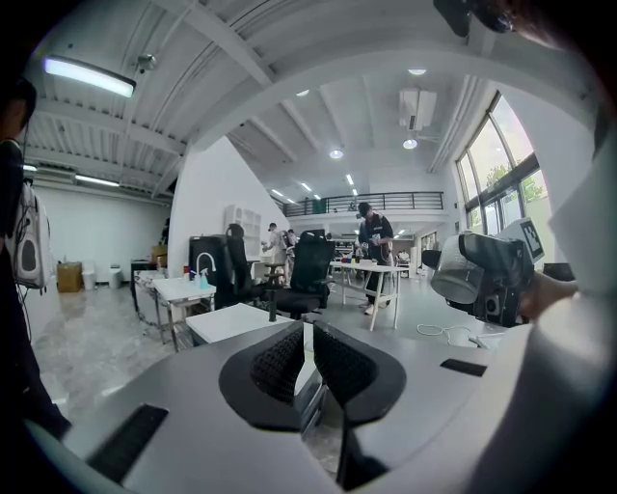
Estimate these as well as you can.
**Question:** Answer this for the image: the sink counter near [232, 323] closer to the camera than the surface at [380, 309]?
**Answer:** yes

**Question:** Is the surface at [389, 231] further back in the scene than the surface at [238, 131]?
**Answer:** no

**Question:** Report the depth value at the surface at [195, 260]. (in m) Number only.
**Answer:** 1.72

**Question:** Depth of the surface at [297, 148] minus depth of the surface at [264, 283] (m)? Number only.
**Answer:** 4.80

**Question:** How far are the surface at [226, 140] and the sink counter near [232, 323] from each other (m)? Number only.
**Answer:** 4.22

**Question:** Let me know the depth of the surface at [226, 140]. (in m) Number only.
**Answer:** 2.93

